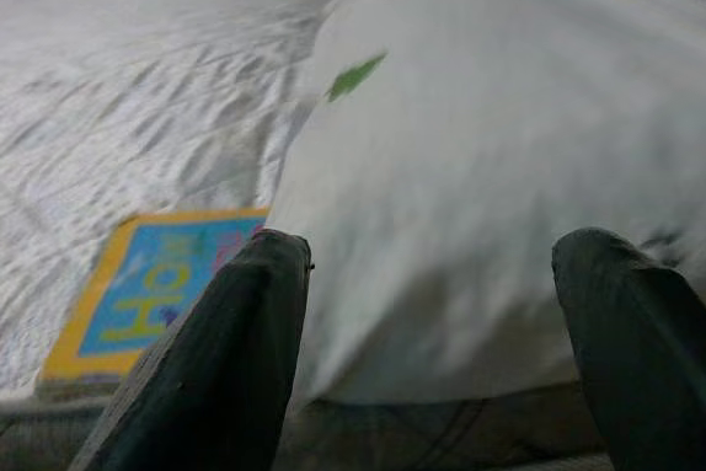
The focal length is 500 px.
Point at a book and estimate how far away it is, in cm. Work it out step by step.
Location: (153, 288)
Edges: (50, 386), (201, 212)
Span in the image = √((201 − 50)² + (386 − 212)²) = 230 px
Real span ≈ 17.5 cm
Distance from the camera = focal length × real span / span in the image = 500 × 17.5 / 230 = 38.0 cm
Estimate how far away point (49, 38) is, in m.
0.865
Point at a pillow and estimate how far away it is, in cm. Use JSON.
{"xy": [528, 159], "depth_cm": 22.5}
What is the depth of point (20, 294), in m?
0.369
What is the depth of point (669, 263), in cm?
21.5
